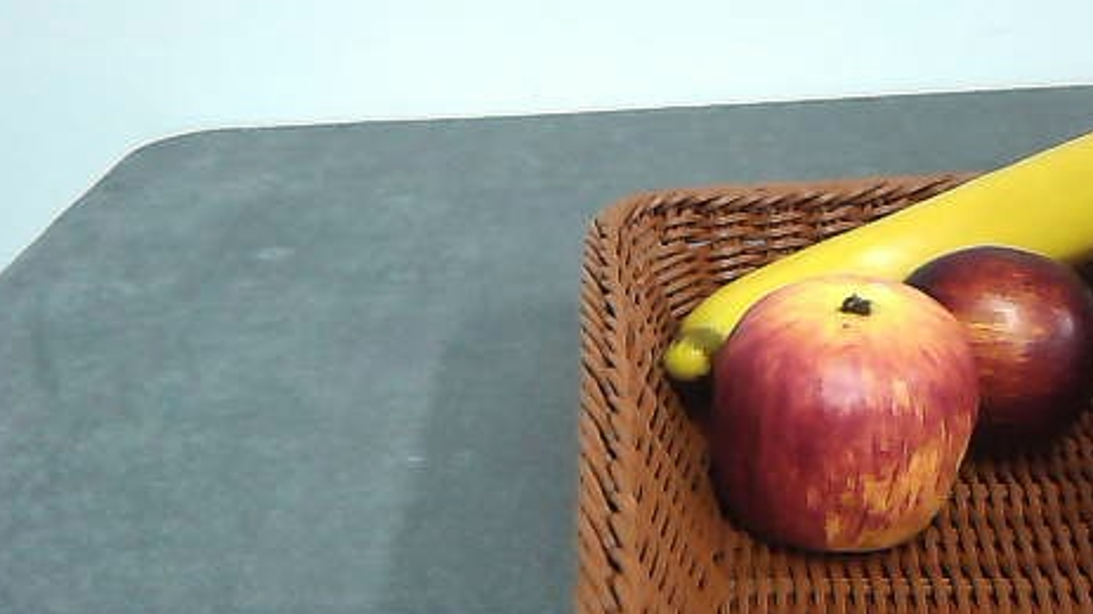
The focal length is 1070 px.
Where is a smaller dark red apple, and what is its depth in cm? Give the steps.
Position in the image: (1025, 305)
Edges: (984, 246), (1062, 428)
Span in the image = sqrt((1062 - 984)^2 + (428 - 246)^2) = 198 px
Physical span ≈ 5.8 cm
Depth = focal length * physical span / span in the image = 1070 * 5.8 / 198 = 31.3 cm
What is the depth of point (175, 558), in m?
0.332
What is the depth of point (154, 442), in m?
0.389
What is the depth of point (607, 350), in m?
0.305
